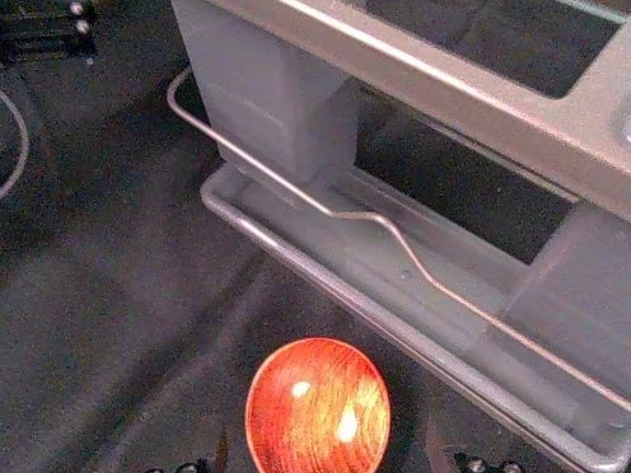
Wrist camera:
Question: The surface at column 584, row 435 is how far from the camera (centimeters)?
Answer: The surface at column 584, row 435 sits about 21 cm away.

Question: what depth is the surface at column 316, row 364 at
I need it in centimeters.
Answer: Somewhere near 22 cm.

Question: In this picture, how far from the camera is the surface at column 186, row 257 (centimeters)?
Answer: Its depth is about 27 cm.

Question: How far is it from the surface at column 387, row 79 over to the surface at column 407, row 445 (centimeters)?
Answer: Somewhere around 17 cm.

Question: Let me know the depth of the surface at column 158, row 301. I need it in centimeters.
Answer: Around 26 cm.

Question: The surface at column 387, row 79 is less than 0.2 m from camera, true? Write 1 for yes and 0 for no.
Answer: 1

